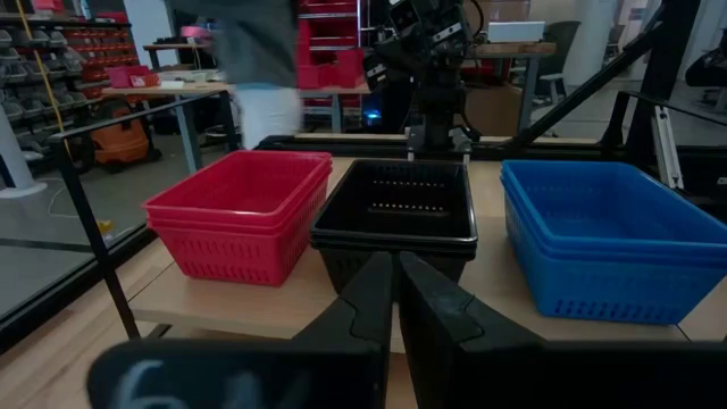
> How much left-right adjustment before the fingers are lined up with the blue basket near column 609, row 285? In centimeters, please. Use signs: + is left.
-15.0
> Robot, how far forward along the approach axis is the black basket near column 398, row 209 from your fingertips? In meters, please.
0.289
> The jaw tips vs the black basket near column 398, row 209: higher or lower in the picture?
lower
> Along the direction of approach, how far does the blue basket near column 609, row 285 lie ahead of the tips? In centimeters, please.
11.3
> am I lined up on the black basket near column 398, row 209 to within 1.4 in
no
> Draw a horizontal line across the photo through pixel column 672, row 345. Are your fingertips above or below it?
above
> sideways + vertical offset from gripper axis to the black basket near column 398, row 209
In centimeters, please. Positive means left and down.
-2.4, 8.6
